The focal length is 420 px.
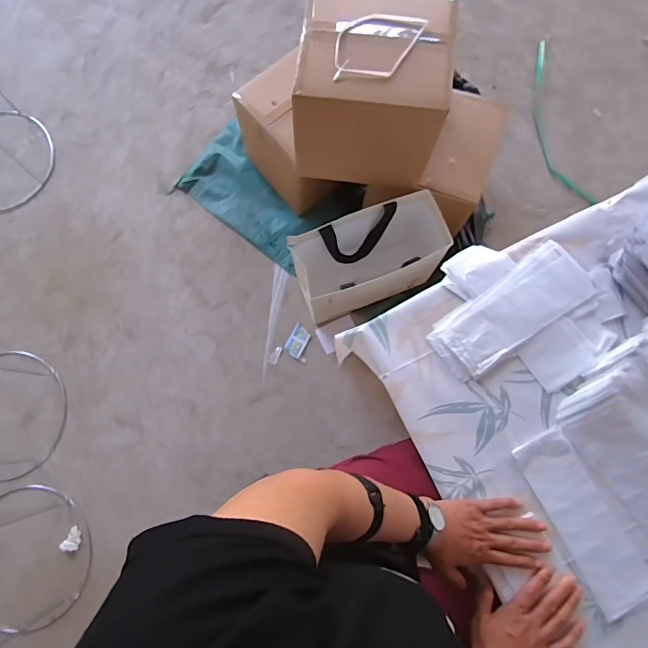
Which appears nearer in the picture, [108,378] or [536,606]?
[536,606]

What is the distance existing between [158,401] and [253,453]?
0.302 meters

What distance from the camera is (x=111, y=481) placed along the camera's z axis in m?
1.112

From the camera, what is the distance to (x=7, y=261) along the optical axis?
1228 mm

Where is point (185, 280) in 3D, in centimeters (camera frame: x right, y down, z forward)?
(-41.2, -12.3, 122.6)

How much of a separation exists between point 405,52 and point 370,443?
36.15 inches

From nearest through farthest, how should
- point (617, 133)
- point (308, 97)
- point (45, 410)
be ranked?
1. point (308, 97)
2. point (45, 410)
3. point (617, 133)

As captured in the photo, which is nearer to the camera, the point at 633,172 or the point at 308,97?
the point at 308,97

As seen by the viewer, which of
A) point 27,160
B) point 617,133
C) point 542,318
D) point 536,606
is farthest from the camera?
point 617,133

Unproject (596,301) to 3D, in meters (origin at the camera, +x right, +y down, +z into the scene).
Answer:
(0.428, -0.033, 0.700)

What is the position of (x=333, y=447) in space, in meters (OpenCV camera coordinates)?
(0.022, 0.344, 1.153)

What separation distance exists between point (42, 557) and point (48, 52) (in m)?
1.609

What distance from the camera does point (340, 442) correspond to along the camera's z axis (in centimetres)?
116.7

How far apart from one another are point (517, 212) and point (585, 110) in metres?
0.471

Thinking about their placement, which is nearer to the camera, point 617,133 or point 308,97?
point 308,97

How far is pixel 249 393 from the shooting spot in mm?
1164

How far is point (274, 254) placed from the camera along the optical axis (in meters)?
1.271

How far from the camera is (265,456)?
1139 mm

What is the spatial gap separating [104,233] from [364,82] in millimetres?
886

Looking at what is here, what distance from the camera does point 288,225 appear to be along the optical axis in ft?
4.258

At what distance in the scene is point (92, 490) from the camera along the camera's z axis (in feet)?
3.633

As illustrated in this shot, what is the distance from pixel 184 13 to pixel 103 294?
103.1 centimetres

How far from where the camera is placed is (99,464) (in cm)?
111.8
